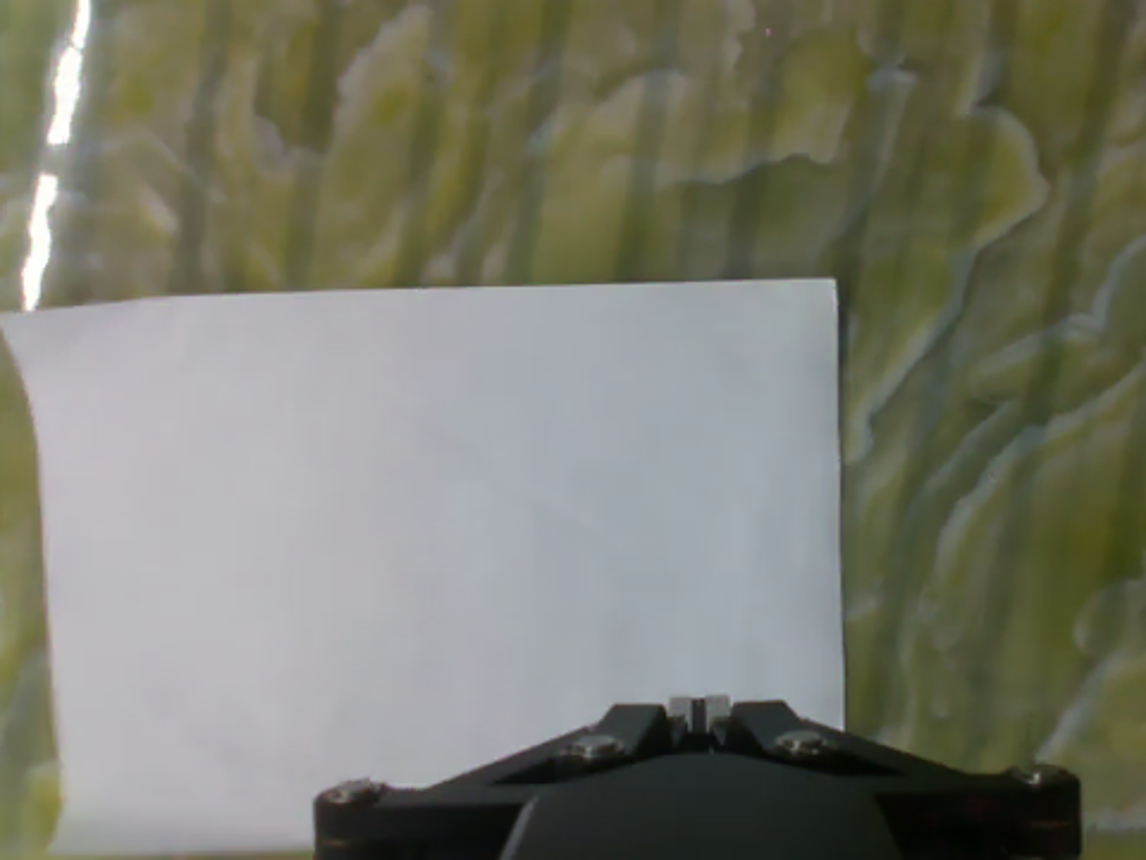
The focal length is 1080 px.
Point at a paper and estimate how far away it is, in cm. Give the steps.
Location: (445, 512)
Opposite edges: (48, 581), (836, 552)
Size in the image = sqrt((836 - 48)^2 + (581 - 552)^2) = 789 px
Real size: about 29.2 cm
Depth = focal length * real size / size in the image = 1080 * 29.2 / 789 = 40.0 cm
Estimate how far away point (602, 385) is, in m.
0.397
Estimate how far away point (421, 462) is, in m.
0.399
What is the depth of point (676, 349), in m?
0.396
